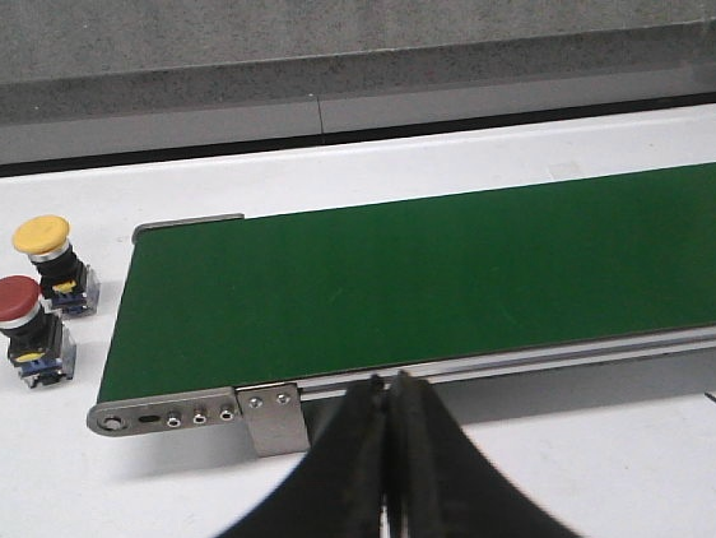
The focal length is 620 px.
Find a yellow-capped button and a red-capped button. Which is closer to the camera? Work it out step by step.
Yellow-capped button: pixel (40, 235), depth ≈ 43.9 cm
Red-capped button: pixel (9, 298), depth ≈ 39.4 cm
Depths: 39.4 < 43.9
Answer: red-capped button
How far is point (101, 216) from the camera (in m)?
0.570
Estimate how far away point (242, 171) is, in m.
0.613
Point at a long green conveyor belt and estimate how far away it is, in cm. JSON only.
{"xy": [301, 298], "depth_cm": 39.3}
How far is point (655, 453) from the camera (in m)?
0.384
